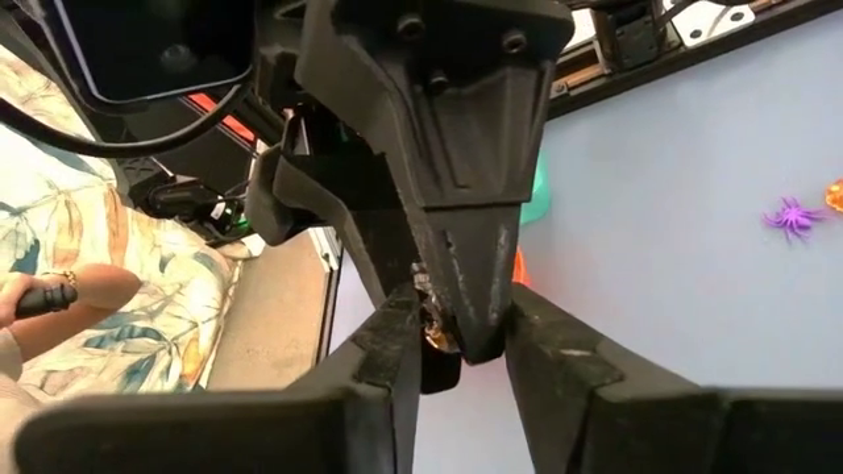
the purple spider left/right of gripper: Right.
